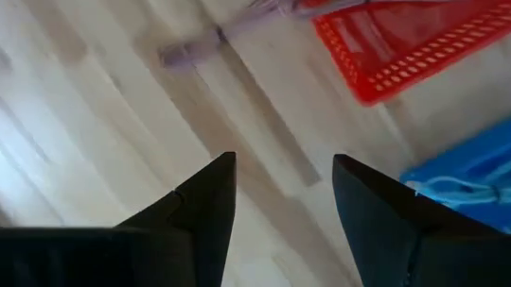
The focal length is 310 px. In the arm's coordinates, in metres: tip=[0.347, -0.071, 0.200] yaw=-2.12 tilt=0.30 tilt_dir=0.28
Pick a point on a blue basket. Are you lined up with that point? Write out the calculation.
Blue basket: at (483, 182)
Where the gripper would land: (314, 110)
Gap right in the picture ~ 0.139 m
Gap up in the picture ~ -0.052 m
Picture right, in the arm's axes = (cos(yaw), sin(yaw)) = (cos(-2.12), sin(-2.12)) = (-0.522, -0.853)
Picture up, in the arm's axes = (-sin(yaw), cos(yaw)) = (0.853, -0.522)
Move = gap right * picture right + gap up * picture up = 0.139 * (-0.522, -0.853) + (-0.052) * (0.853, -0.522) = (-0.117, -0.091) m
New position = tip + move = (0.347, -0.071) + (-0.117, -0.091) = (0.230, -0.162) m
Length of the move = sqrt((-0.117)**2 + (-0.091)**2) = 0.148 m
Lined up (within 0.02 m)? 0.148 >= 0.02, so no
